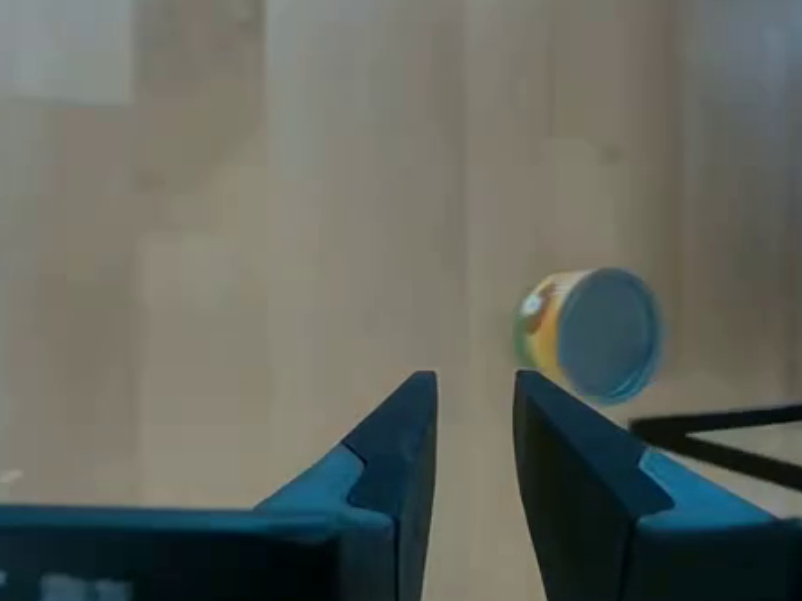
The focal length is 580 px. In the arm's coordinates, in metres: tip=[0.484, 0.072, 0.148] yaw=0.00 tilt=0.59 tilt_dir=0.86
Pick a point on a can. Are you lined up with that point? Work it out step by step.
Can: pixel (588, 326)
Going straight down, the gripper lands at: (302, 367)
Error right in the picture ~ 0.128 m
Error up in the picture ~ 0.017 m
Picture right, in the arm's axes = (cos(yaw), sin(yaw)) = (cos(0.00), sin(0.00)) = (1.000, 0.000)
Picture up, in the arm's axes = (-sin(yaw), cos(yaw)) = (0.000, 1.000)
Move = error right * picture right + error up * picture up = 0.128 * (1.000, 0.000) + 0.017 * (0.000, 1.000) = (0.128, 0.017) m
New position = tip + move = (0.484, 0.072) + (0.128, 0.017) = (0.612, 0.089) m
Distance to move = sqrt(0.128**2 + 0.017**2) = 0.129 m
Lined up (within 0.02 m)? 0.129 >= 0.02, so no
